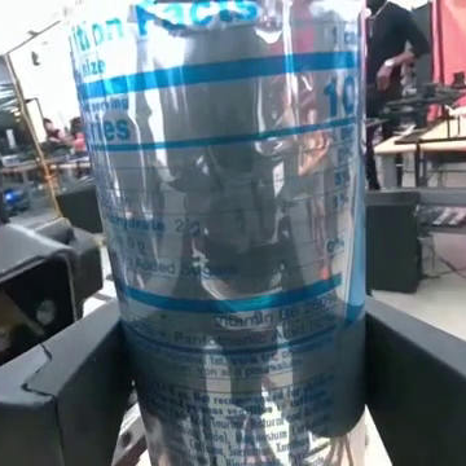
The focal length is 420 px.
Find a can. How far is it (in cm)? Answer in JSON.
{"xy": [223, 84], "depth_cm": 6.2}
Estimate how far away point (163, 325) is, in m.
0.08
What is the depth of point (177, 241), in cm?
7.0
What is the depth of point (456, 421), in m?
0.07
